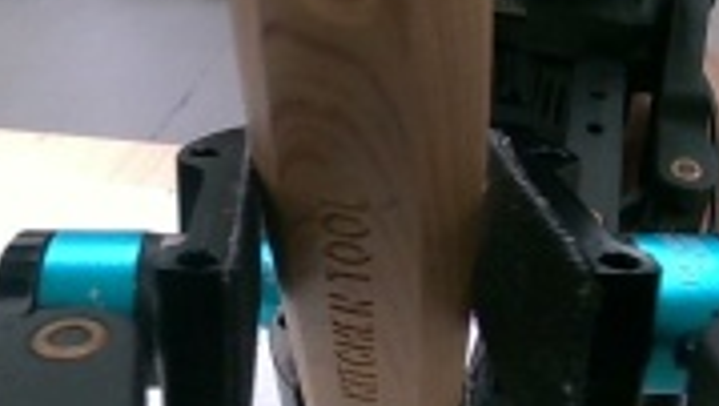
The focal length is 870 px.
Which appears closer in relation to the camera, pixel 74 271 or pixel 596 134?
pixel 74 271

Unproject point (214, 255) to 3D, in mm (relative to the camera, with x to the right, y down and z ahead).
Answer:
(-13, 5, 79)

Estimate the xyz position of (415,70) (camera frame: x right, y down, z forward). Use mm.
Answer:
(5, -12, 81)

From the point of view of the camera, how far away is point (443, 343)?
0.099 m

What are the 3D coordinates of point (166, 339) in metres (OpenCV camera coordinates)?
(-0.018, 0.012, 0.079)

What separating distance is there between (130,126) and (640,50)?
2069mm

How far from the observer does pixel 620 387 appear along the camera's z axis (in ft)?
0.258

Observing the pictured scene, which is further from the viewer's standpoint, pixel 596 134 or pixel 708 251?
pixel 596 134

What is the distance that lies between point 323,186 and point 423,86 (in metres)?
0.015

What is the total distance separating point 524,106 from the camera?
190mm

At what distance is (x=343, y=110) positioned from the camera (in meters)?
0.084

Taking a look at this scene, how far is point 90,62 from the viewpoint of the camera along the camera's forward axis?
253.5 cm

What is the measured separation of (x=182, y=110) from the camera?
226.8 centimetres

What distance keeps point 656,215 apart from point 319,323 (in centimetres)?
8.3

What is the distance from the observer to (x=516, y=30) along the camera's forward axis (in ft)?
0.587

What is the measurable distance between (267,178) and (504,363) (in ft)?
0.104

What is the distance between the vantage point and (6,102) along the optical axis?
223.3 centimetres

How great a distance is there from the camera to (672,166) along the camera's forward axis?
0.525ft

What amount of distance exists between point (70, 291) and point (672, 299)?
5.5 centimetres
